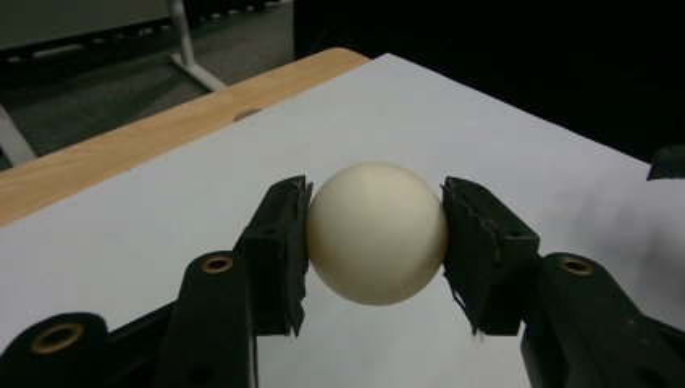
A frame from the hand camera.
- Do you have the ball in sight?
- Yes
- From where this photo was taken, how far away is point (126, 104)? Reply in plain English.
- The z-distance from the camera to point (126, 104) is 148.6 centimeters.
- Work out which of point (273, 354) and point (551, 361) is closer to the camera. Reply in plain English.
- The nearer to the camera, of point (273, 354) and point (551, 361), is point (551, 361).
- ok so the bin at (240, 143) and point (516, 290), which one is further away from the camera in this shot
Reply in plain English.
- I can't see the bin here.
